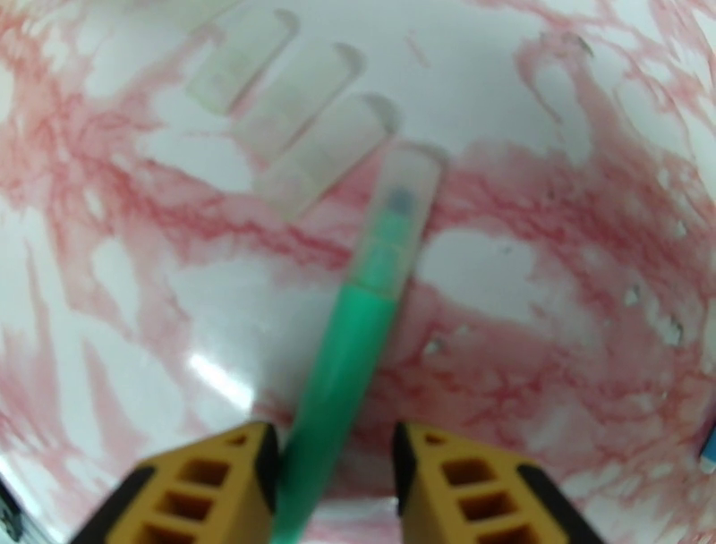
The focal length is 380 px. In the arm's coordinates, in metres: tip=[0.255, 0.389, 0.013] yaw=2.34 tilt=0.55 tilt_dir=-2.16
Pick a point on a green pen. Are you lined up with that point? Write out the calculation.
Green pen: pixel (336, 385)
Spot straight below the gripper: (346, 443)
Gap right in the picture: about -0.002 m
Gap up in the picture: about 0.018 m
Picture right, in the arm's axes = (cos(yaw), sin(yaw)) = (cos(2.34), sin(2.34)) = (-0.696, 0.718)
Picture up, in the arm's axes = (-sin(yaw), cos(yaw)) = (-0.718, -0.696)
Move = gap right * picture right + gap up * picture up = -0.002 * (-0.696, 0.718) + 0.018 * (-0.718, -0.696) = (-0.012, -0.014) m
New position = tip + move = (0.255, 0.389) + (-0.012, -0.014) = (0.243, 0.375) m
Length of the move = sqrt((-0.012)^2 + (-0.014)^2) = 0.018 m
Lined up (within 0.02 m)? 0.018 < 0.02, so yes
